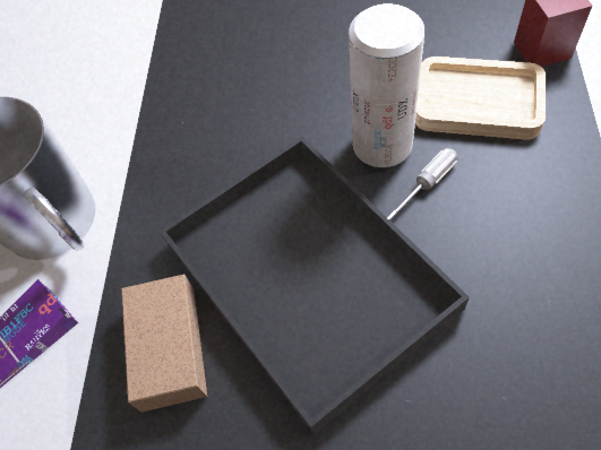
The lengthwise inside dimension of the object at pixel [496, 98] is 3.8 inches.
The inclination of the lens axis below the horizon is 58°.
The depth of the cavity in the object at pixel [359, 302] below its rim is 0.8 inches.
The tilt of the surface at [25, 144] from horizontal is 88°.
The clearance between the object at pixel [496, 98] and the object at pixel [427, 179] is 1.0 inches.
